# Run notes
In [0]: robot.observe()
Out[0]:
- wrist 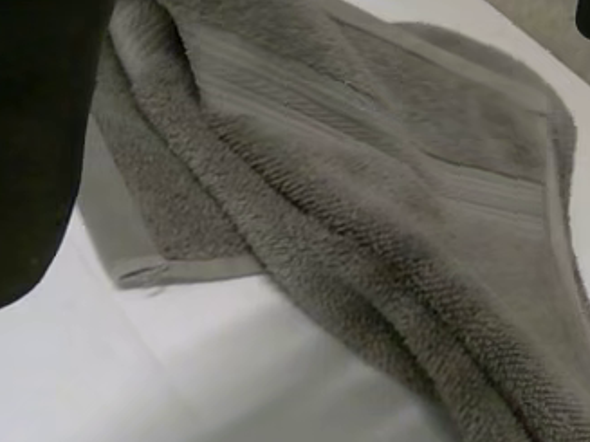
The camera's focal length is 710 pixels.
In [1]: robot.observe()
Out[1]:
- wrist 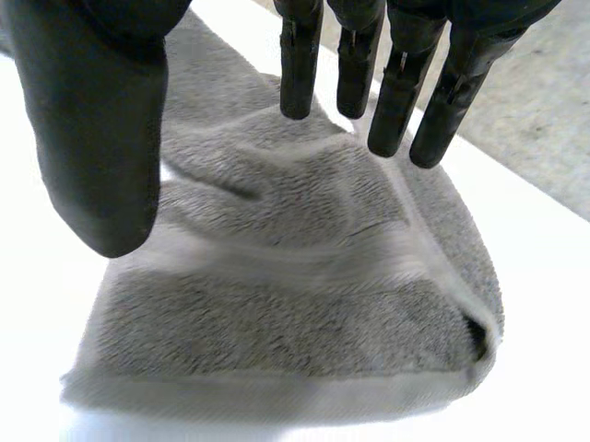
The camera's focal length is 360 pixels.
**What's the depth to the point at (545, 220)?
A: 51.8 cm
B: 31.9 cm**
A: 51.8 cm

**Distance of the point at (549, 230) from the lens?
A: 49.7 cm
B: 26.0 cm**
A: 49.7 cm

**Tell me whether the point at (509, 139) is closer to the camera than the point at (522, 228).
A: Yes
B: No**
B: No

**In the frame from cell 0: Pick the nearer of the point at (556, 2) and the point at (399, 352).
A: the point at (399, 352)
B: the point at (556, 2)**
A: the point at (399, 352)

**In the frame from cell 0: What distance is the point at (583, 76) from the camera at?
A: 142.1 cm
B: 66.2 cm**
B: 66.2 cm

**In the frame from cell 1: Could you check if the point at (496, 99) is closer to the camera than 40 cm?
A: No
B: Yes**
A: No

